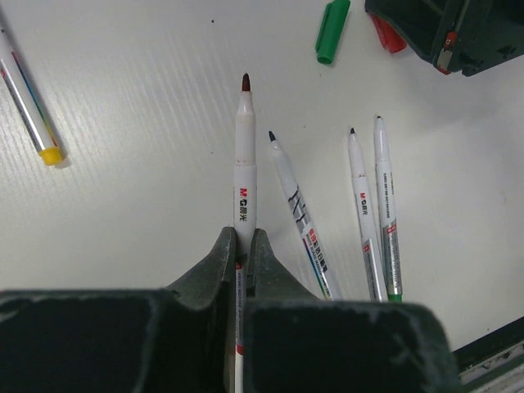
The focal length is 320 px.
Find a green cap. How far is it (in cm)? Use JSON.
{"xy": [336, 12], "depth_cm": 20.7}
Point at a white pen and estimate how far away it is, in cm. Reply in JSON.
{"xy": [326, 280], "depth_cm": 21.5}
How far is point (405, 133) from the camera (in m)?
0.227
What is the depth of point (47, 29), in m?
0.181
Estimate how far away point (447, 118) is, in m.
0.234
